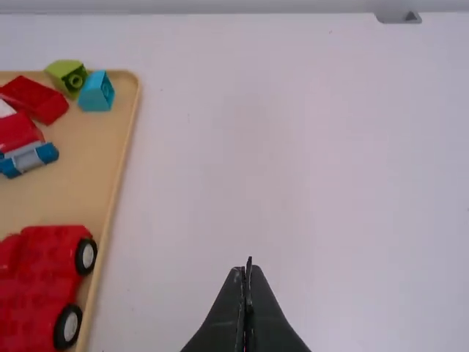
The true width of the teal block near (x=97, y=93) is 1.5 in.
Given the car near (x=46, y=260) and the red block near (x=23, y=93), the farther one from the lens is the red block.
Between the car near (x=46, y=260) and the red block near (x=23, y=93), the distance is 7.8 in.
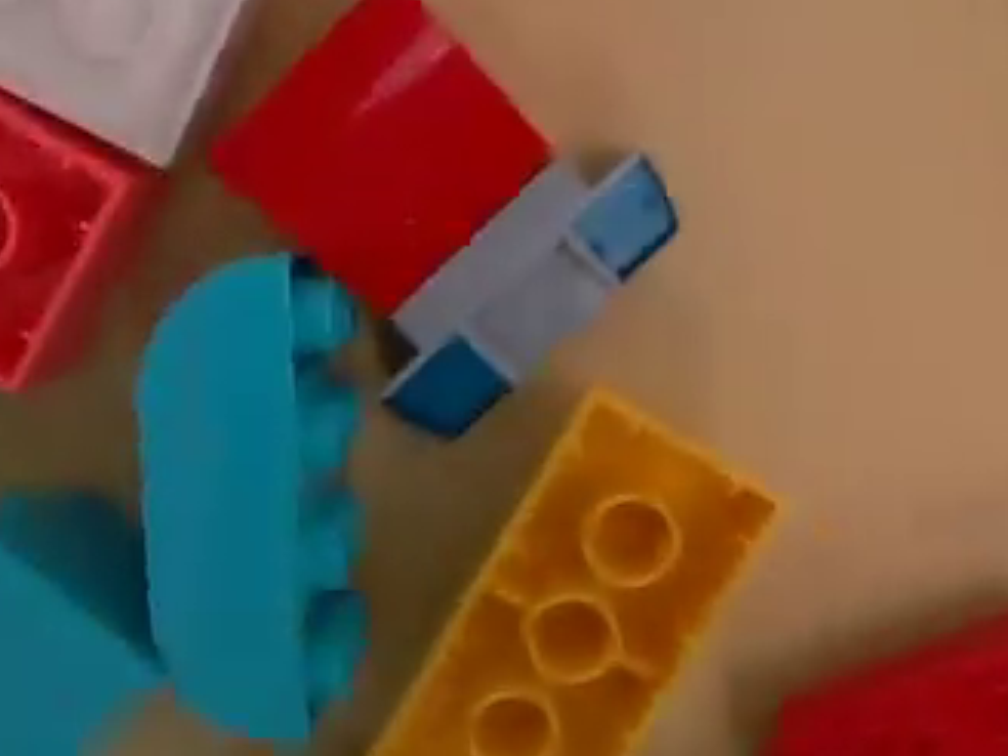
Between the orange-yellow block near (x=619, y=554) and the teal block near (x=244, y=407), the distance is 2.1 in.
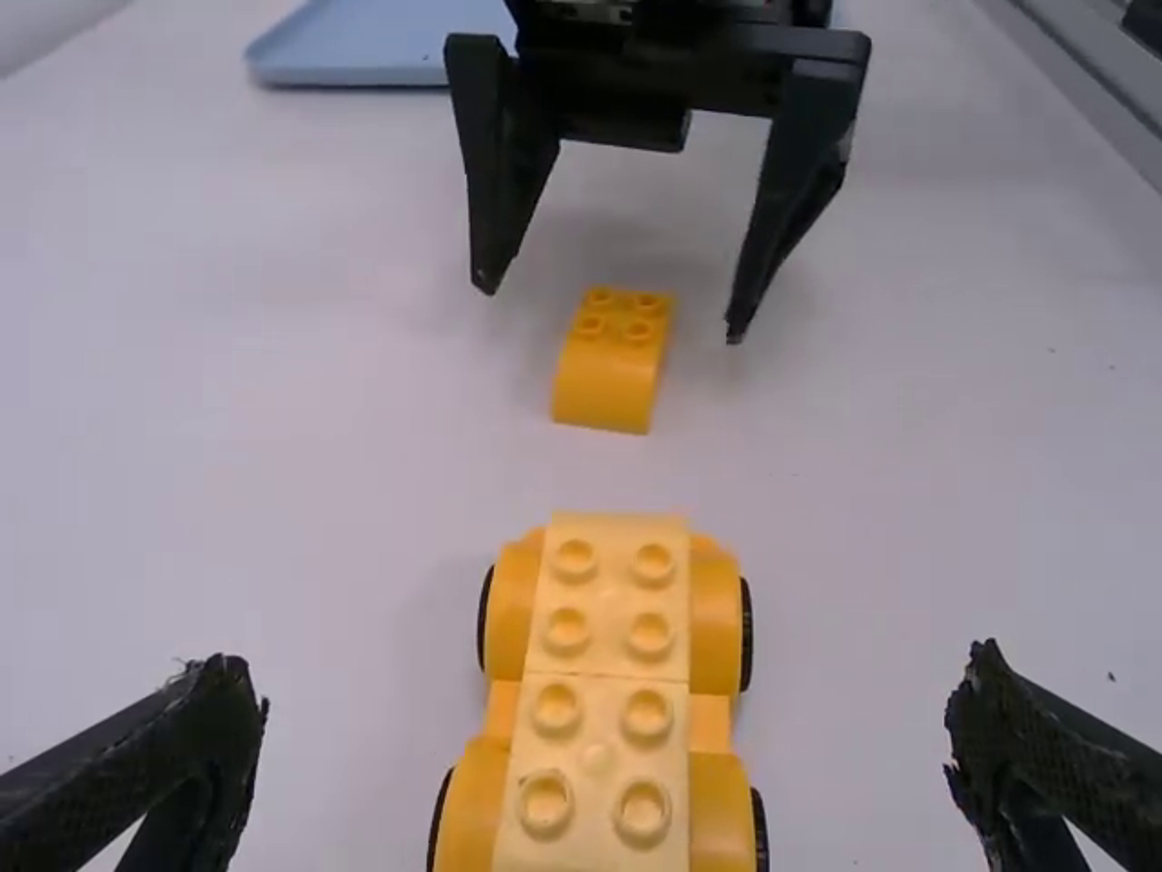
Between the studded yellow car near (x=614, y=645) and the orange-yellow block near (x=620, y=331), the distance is 4.6 in.
